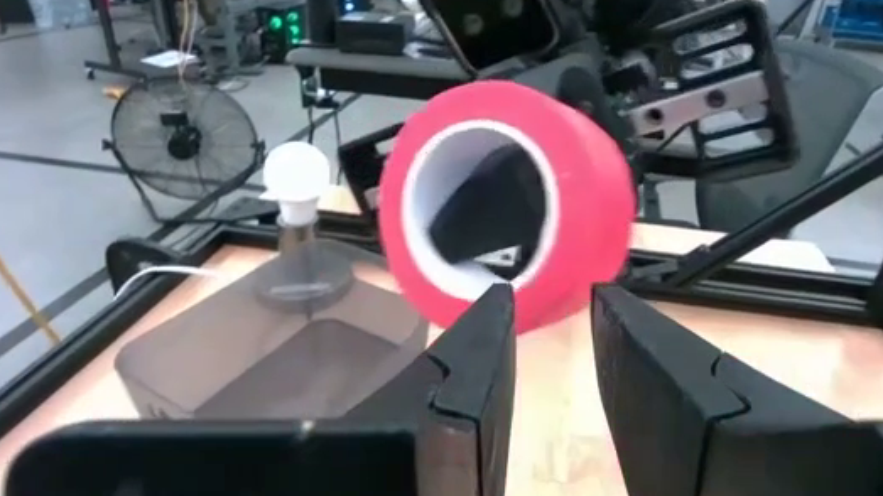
What 3D move, in the hand's own frame, puts the fingertips on the red tape roll @ 488,115? Tell me briefly.
Answer:
Should be 13 millimetres left, 32 millimetres up and 27 millimetres forward.
